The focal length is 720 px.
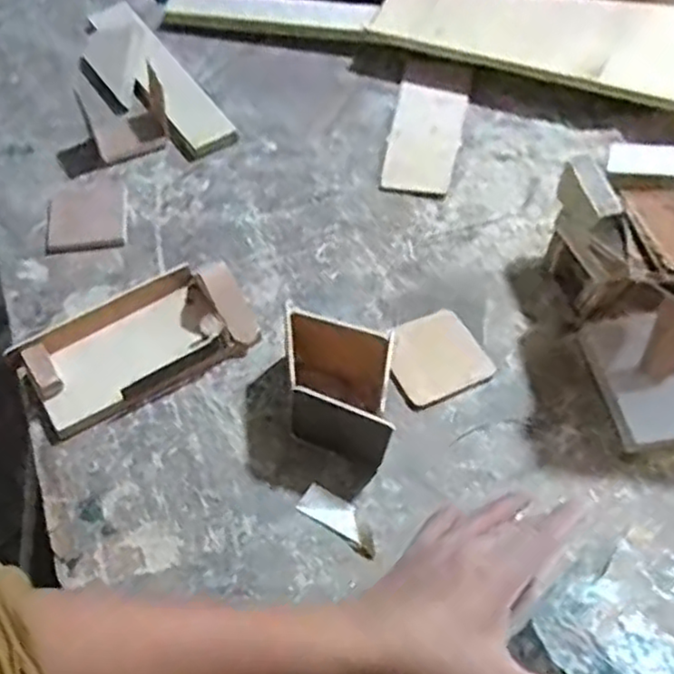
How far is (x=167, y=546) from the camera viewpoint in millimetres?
462

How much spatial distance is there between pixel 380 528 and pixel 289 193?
12.23 inches

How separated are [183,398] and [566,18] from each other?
486mm

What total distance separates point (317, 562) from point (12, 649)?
207mm

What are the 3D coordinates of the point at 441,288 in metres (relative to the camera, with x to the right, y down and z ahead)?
(0.079, -0.036, 0.598)

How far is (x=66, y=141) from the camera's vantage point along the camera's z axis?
682 millimetres

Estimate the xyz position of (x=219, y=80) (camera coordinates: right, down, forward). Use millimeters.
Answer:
(-118, -247, 742)

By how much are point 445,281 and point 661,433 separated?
19.2 cm

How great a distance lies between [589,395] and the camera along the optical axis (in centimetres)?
54.3

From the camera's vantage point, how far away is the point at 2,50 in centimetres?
75.3

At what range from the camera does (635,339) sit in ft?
1.815

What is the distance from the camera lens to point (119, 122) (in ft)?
2.249

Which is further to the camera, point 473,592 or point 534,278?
point 534,278

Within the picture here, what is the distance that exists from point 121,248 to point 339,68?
296 mm

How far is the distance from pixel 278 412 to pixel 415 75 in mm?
385

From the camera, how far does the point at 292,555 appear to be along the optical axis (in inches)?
18.19

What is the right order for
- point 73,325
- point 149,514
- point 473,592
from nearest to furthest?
point 473,592, point 149,514, point 73,325

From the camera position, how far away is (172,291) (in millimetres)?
565

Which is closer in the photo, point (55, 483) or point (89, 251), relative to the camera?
point (55, 483)

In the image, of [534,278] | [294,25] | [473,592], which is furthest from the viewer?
[294,25]

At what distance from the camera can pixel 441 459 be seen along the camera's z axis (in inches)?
20.09

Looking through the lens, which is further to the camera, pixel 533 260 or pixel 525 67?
pixel 525 67

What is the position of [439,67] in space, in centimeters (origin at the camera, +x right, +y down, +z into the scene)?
(9.0, -24.6, 73.9)
